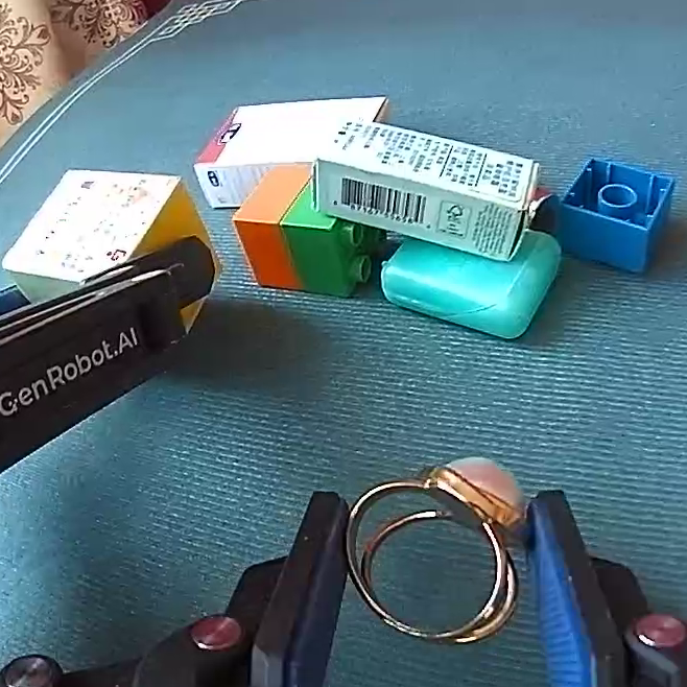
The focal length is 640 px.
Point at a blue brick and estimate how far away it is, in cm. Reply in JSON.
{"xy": [620, 213], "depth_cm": 19.8}
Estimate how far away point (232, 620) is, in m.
0.08
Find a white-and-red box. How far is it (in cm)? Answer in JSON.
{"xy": [291, 135], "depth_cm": 24.6}
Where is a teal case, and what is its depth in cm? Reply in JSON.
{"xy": [469, 281], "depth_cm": 19.0}
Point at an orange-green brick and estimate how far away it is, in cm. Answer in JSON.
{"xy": [291, 239], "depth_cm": 20.1}
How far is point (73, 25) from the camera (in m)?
0.54
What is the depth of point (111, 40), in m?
0.55
